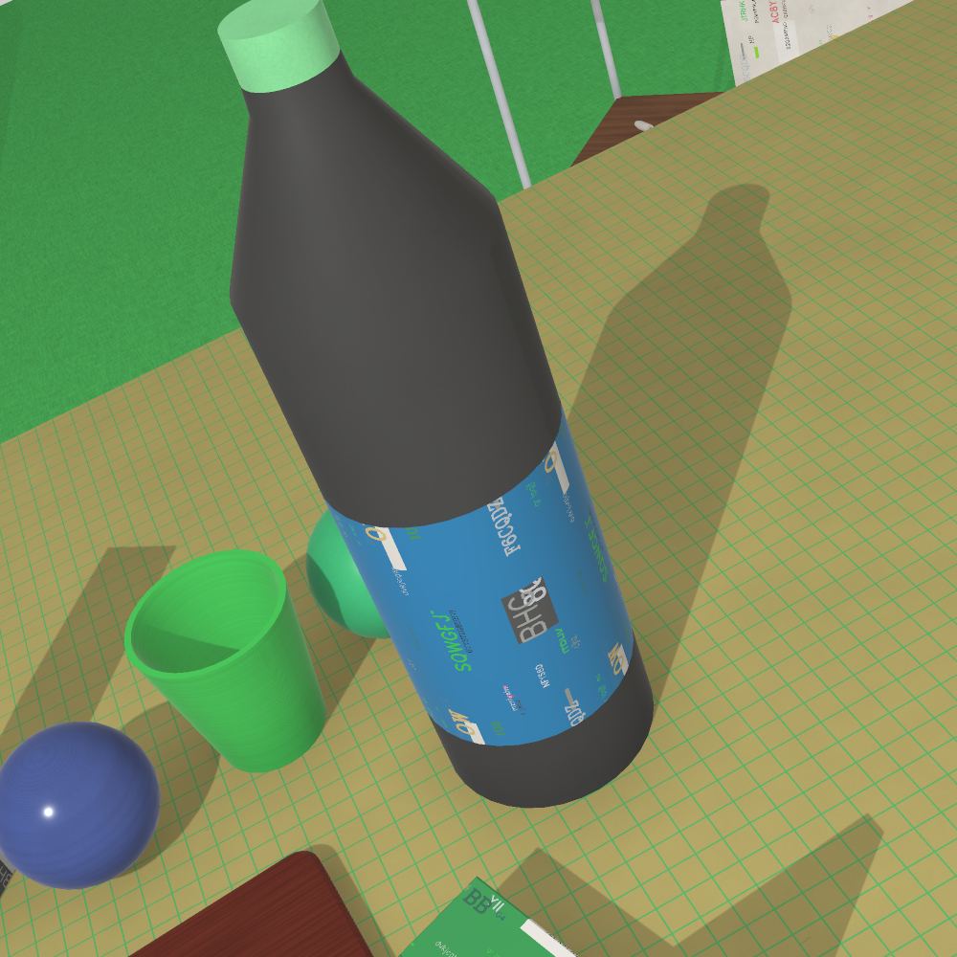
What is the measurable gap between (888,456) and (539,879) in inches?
9.99

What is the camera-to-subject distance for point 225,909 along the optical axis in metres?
0.542

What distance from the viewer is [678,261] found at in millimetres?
803

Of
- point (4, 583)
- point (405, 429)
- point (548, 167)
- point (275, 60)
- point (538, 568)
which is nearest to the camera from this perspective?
point (275, 60)

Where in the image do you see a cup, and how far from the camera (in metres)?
(246, 689), 0.563 metres

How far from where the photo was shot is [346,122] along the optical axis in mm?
395

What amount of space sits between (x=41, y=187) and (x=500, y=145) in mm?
1181

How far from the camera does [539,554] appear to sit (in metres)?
0.474

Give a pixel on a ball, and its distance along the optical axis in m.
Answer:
(77,805), 0.544 m

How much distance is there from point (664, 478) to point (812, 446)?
7.0cm

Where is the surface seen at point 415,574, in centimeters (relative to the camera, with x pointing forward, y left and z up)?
(47.0, 2.1, -3.2)

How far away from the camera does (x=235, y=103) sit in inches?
132.75

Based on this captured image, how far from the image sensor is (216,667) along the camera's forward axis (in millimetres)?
549

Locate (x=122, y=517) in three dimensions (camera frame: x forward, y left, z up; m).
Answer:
(0.772, 0.194, -0.021)

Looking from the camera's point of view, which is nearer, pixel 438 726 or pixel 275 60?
pixel 275 60

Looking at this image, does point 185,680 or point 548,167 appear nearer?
point 185,680

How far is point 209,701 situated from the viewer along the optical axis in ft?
1.846

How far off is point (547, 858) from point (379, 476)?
180mm

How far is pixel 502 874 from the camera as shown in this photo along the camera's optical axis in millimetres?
533
